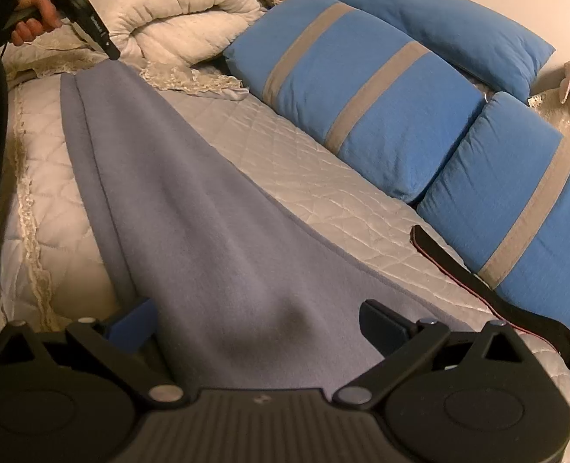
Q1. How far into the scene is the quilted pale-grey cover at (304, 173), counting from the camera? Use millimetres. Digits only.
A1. 458

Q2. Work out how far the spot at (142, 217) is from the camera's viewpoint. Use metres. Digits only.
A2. 0.202

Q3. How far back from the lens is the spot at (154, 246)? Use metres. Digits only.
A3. 0.186

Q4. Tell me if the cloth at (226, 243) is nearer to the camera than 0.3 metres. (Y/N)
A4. Y

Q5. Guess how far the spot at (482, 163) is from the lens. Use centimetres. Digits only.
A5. 47.5

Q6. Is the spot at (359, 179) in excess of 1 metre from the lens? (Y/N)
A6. N

